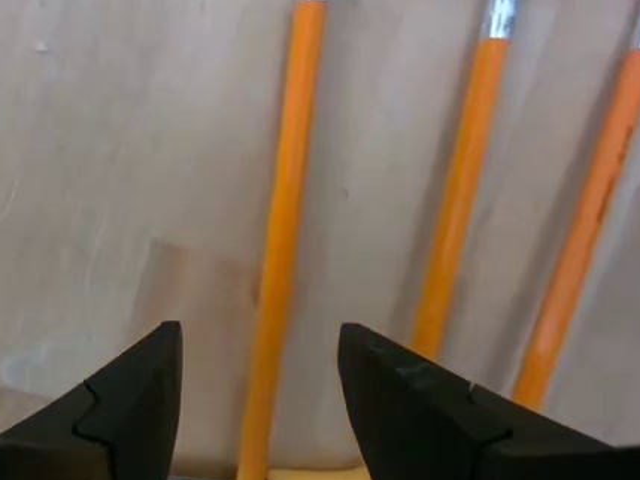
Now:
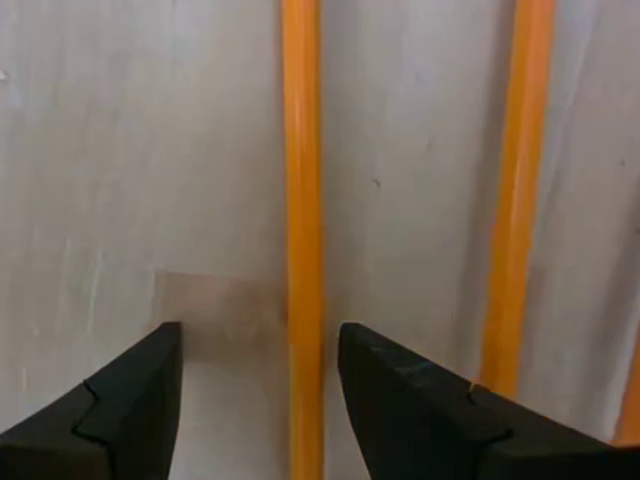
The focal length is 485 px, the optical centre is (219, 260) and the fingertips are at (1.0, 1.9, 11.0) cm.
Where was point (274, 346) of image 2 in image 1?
[242, 320]
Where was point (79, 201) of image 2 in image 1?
[94, 167]
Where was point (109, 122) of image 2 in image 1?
[130, 106]
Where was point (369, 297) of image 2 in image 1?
[327, 286]
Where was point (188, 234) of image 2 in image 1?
[184, 212]
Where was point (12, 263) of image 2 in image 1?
[24, 214]
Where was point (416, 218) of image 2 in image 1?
[373, 226]
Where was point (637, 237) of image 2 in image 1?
[538, 266]
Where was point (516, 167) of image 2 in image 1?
[457, 197]
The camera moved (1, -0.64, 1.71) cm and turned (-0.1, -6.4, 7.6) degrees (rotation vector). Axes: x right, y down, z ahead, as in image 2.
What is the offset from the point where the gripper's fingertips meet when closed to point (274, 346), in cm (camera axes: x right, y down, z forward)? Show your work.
Same point in image 1: (242, 320)
Lens distortion: small
Corrected for the turn = (242, 320) rotated by (0.1, 6.4, -7.6) degrees = (304, 313)
Parallax in y = 313 − 346 = -33 px
Pixels from centre = 313 − 260 = 53 px
Depth = (focal length × move down − pixels from centre × move ahead) / parallax = (485 × (-0.64) − 53 × 1.71) / (-33) = (-310.4 − 90.63) / (-33) = -401.03 / (-33) = 12.2 cm
Right of the camera = (x − centre x) × depth / focal length = (274 − 219) × 12.2 / 485 = 1.4 cm
Down from the camera = (y − centre y) × depth / focal length = (346 − 260) × 12.2 / 485 = 2.2 cm
From the fingertips = (right, down, depth) − fingertips = (1.4, 2.2, 12.2) − (1.0, 1.9, 11.0) = (0.4, 0.3, 1.2) cm
Between the fingers? maybe
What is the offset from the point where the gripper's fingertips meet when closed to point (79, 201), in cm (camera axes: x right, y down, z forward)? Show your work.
Same point in image 1: (94, 167)
Lens distortion: small
Corrected for the turn = (94, 167) rotated by (0.1, 6.4, -7.6) degrees = (139, 182)
Parallax in x = 139 − 79 = 60 px
Pixels from centre = 139 − 219 = -80 px
Depth = (focal length × move right − pixels from centre × move ahead) / parallax = (485 × 1 − (-80) × 1.71) / 60 = (485 − (-136.8)) / 60 = 621.8 / 60 = 10.4 cm
Right of the camera = (x − centre x) × depth / focal length = (79 − 219) × 10.4 / 485 = -3.0 cm
Down from the camera = (y − centre y) × depth / focal length = (201 − 260) × 10.4 / 485 = -1.3 cm
From the fingertips = (right, down, depth) − fingertips = (-3.0, -1.3, 10.4) − (1.0, 1.9, 11.0) = (-4.0, -3.2, -0.6) cm
Between the fingers? no
